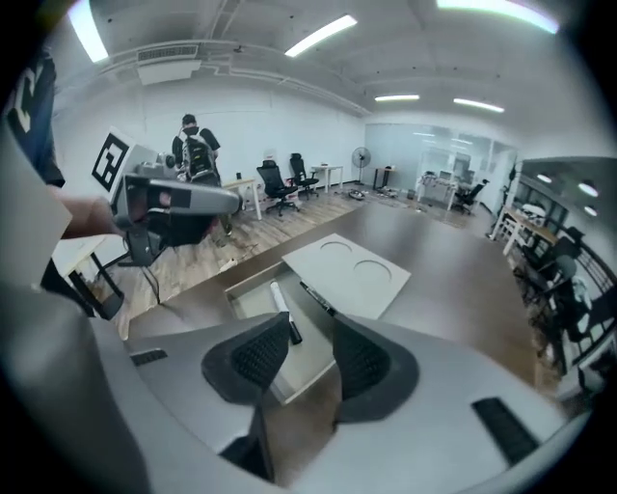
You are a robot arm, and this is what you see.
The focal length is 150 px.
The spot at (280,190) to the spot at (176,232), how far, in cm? 267.4 cm
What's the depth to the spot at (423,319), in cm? 23.4 cm
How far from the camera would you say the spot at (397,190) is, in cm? 441.3 cm
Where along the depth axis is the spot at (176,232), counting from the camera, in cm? 14.2 cm
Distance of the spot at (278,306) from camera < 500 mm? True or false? true
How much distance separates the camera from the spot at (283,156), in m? 3.256 m
